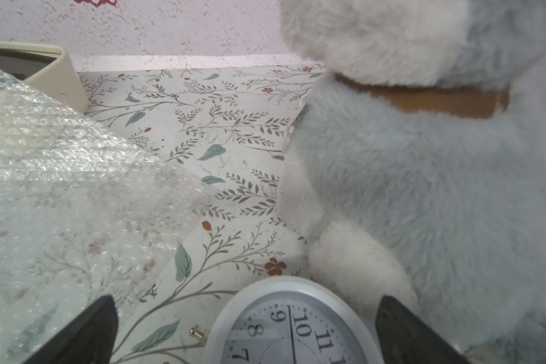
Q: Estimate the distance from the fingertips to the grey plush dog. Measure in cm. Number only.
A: 8.6
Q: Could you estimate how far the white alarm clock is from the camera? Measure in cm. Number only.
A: 12.8
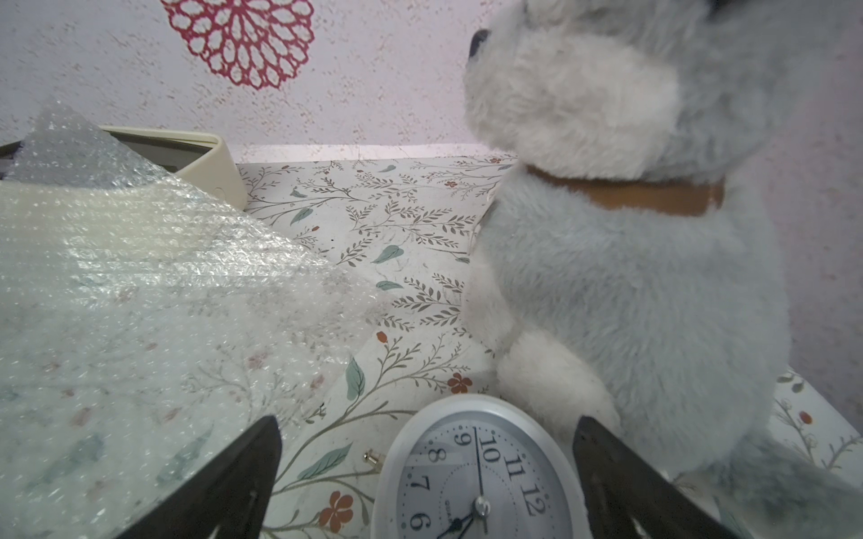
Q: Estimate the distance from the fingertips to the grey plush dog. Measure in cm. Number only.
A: 8.7
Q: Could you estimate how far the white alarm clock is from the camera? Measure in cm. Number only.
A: 12.8
